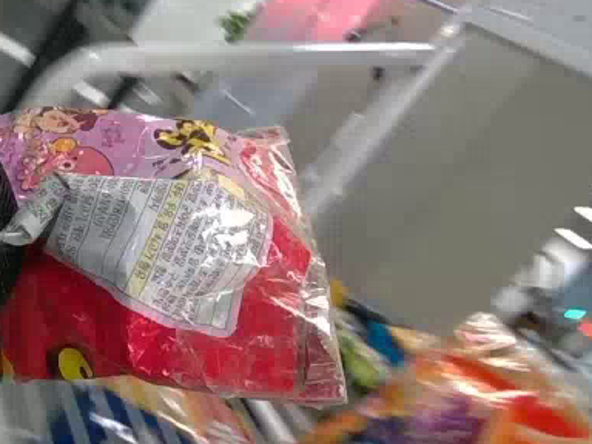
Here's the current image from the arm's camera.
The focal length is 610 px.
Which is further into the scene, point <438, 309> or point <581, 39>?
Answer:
point <438, 309>
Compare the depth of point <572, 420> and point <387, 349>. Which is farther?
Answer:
point <387, 349>
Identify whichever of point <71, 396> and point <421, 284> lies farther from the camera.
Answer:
point <421, 284>
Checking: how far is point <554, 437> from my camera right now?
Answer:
approximately 13.0 inches
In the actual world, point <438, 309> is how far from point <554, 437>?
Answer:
approximately 69.6 inches
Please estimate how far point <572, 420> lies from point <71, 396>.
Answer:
approximately 12.9 inches
